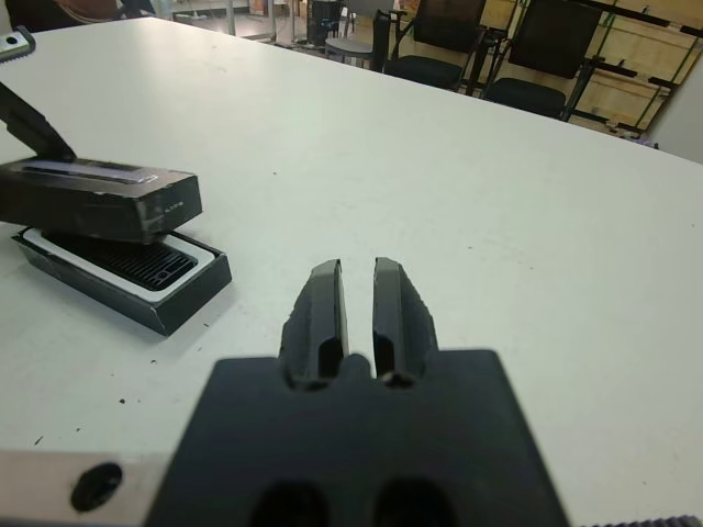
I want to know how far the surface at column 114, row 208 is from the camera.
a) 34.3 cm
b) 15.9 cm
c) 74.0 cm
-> b
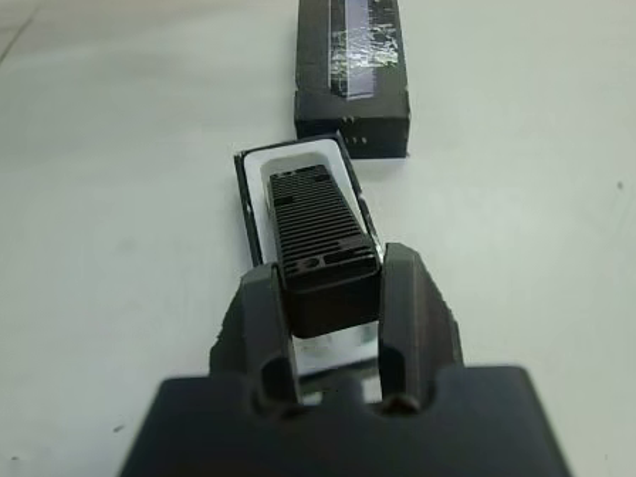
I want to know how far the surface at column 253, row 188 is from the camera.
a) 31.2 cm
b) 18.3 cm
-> b
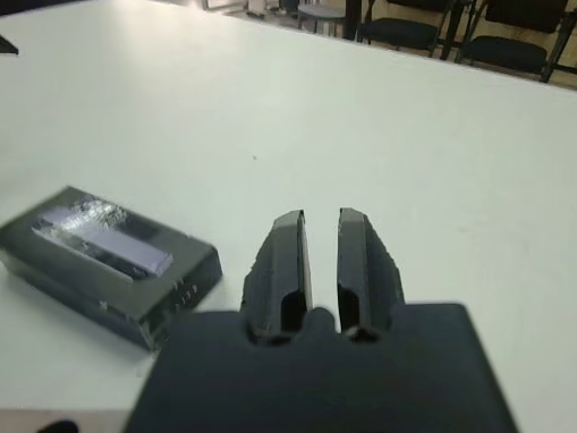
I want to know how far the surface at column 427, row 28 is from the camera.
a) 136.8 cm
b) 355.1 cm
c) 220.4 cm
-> c
